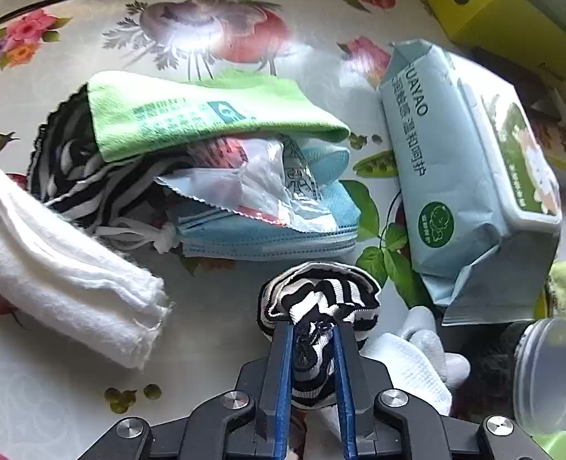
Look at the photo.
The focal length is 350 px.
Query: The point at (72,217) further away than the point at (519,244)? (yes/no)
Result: No
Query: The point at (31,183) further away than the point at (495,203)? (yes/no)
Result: No
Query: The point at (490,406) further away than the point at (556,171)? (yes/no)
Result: No
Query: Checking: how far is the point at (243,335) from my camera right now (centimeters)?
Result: 14.9
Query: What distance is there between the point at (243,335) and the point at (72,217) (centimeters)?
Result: 8.9
